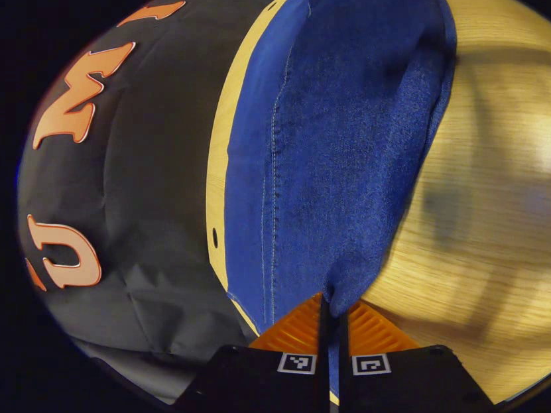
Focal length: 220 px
depth reading for pixel (422, 349) (centimeters): 5.2
measured depth of pixel (479, 148) (centimeters): 5.9
nearest pick (pixel (443, 329), pixel (243, 112)): pixel (443, 329)
est. distance pixel (443, 329) to pixel (492, 98) (centimeters): 14.6
distance camera to pixel (450, 312) (centimeters): 7.0
pixel (182, 114) z-depth (centimeters): 62.8
distance from camera to pixel (492, 98) (centimeters): 4.5
